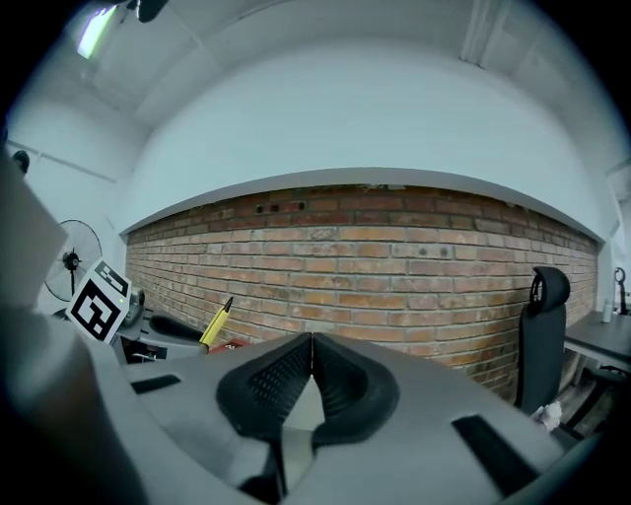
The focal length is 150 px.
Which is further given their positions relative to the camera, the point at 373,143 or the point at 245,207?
the point at 245,207

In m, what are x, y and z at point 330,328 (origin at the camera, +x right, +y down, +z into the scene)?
(0.051, 0.258, 0.489)

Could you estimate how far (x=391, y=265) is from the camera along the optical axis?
462 mm

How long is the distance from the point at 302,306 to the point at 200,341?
37.2 centimetres

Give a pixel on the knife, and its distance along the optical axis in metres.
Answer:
[216,322], 0.187 metres

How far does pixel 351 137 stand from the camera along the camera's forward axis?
1.298 ft

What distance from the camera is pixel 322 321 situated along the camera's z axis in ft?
1.63

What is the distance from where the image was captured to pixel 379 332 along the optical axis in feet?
1.47

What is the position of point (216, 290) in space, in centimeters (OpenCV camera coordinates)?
(-47.2, 16.7, 61.9)

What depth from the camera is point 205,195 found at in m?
0.55

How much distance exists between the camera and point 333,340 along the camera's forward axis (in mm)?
94

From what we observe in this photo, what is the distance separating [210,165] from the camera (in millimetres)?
544

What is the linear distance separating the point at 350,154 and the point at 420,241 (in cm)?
36.2

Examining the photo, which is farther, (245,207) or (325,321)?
(245,207)

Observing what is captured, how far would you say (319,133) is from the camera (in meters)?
0.42

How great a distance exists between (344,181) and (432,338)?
0.62 metres

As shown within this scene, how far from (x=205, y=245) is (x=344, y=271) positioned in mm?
696

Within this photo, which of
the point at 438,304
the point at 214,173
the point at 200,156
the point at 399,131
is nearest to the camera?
the point at 399,131
